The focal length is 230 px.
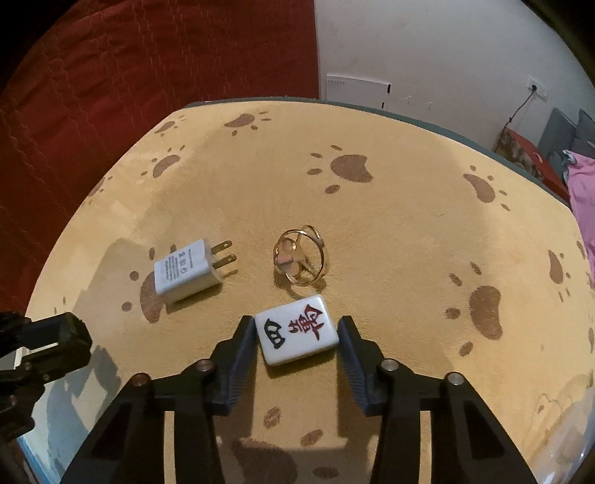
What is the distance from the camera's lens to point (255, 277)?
5.89 inches

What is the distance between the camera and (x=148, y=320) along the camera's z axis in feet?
0.457

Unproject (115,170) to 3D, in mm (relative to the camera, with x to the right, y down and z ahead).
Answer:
(-293, -147, 257)

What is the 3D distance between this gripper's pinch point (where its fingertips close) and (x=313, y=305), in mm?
19

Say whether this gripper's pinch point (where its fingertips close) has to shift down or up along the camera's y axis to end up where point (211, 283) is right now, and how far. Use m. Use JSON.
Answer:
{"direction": "up", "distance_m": 0.023}

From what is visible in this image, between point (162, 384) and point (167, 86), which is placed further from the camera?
point (167, 86)

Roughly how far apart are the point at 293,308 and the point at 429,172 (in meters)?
0.187

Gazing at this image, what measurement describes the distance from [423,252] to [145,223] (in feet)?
0.802

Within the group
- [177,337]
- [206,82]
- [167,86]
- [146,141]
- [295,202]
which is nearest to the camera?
[177,337]

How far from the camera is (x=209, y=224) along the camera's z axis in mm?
175

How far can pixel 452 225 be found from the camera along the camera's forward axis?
15.7 centimetres

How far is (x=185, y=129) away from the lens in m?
0.278

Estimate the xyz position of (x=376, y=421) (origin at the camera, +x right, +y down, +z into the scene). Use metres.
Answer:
(0.044, 0.089, 0.101)

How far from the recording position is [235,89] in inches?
20.09

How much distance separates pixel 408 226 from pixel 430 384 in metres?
0.122

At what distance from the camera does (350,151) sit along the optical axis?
206 millimetres

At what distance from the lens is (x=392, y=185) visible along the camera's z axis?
0.593 ft

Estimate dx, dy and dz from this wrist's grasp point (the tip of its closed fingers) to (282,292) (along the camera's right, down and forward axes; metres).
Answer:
(-0.011, -0.018, 0.014)

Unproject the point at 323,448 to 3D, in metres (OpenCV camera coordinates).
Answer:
(0.014, 0.103, 0.097)

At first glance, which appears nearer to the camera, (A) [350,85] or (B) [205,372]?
(B) [205,372]

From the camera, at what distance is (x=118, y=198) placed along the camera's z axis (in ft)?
0.708

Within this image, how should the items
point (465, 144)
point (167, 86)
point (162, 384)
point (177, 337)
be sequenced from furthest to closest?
point (167, 86) → point (465, 144) → point (177, 337) → point (162, 384)

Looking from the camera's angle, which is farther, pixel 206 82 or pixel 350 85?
pixel 350 85

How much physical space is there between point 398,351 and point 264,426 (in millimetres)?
89

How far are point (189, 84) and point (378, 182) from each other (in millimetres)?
493

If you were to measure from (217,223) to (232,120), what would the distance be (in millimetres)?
192

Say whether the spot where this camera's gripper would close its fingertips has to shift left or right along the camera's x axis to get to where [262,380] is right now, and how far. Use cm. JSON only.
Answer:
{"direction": "left", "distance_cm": 2.2}
